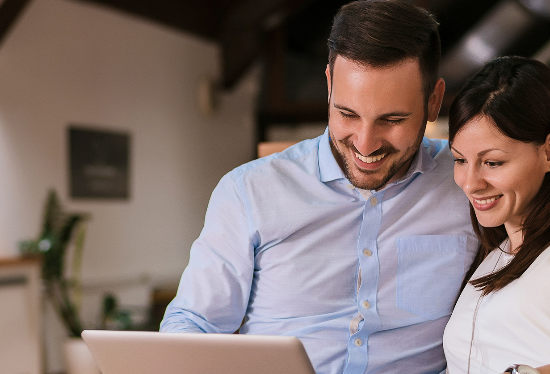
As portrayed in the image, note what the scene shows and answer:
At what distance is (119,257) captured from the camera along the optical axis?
19.7 feet

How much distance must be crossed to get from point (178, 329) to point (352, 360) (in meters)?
0.37

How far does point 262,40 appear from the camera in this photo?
287 inches

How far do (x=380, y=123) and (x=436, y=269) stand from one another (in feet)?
1.09

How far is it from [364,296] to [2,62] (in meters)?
4.09

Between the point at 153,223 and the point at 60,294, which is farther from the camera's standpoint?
the point at 153,223

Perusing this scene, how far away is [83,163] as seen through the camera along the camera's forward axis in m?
5.64

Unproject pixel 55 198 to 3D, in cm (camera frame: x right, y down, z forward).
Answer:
(-149, 8, 529)

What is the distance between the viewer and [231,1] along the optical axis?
23.1 feet

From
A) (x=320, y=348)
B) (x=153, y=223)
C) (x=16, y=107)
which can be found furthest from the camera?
(x=153, y=223)

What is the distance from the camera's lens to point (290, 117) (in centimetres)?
720

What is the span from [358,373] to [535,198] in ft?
1.65

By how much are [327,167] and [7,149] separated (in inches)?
150

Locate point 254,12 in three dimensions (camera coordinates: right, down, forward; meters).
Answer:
(-0.18, -1.54, 6.96)

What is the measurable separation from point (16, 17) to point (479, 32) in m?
3.78

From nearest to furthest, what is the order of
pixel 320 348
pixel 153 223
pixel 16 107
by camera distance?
pixel 320 348 → pixel 16 107 → pixel 153 223

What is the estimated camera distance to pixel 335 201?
5.67 feet

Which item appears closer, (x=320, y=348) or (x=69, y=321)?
(x=320, y=348)

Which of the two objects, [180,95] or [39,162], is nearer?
[39,162]

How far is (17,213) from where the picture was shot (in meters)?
5.13

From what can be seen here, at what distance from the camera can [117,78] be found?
6.03m

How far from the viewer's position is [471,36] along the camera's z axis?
6.65 m

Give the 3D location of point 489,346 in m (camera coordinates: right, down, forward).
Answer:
(0.39, 0.29, 1.39)
